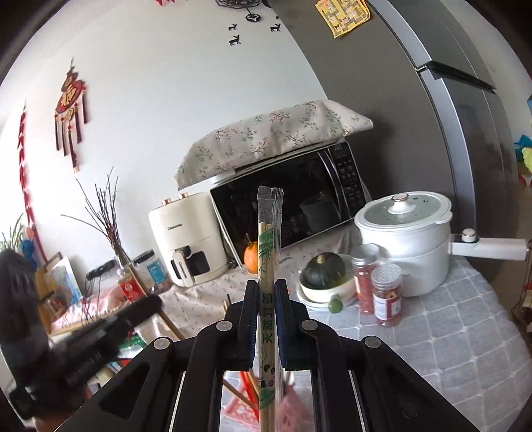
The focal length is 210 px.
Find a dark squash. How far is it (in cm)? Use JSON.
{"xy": [324, 272], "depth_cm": 44.5}
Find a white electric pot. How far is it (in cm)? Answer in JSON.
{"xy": [409, 225], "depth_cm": 29.7}
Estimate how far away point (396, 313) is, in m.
0.30
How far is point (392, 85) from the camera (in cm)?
41.3
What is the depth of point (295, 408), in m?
0.20
